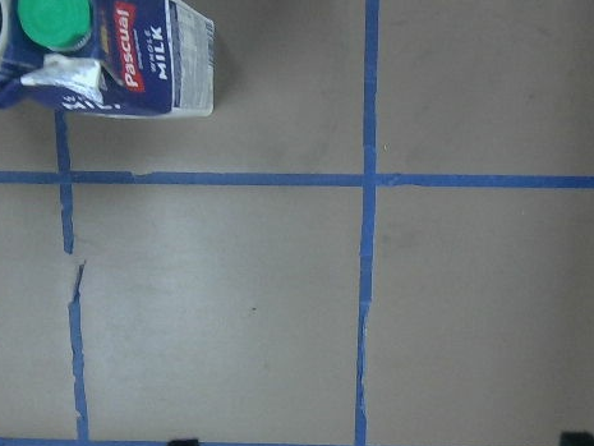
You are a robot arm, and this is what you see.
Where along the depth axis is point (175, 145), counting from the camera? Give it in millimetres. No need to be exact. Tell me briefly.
The distance between the lens and point (175, 145) is 478 mm.

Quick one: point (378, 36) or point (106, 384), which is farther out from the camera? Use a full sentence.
Depth comparison of point (106, 384) and point (378, 36): the farther is point (106, 384).

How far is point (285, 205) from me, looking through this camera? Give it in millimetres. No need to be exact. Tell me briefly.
From the lens, point (285, 205) is about 479 mm away.

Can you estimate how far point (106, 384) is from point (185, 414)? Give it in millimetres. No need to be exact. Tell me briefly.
The distance of point (185, 414) from point (106, 384) is about 73 mm.

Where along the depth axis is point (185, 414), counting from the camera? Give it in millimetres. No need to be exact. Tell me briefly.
From the lens, point (185, 414) is about 522 mm away.

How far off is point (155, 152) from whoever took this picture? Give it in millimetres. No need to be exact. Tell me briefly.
The distance from the camera to point (155, 152) is 480 mm.

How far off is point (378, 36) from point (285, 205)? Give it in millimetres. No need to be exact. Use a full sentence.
A string stretched from point (285, 205) to point (378, 36) would measure 149 mm.

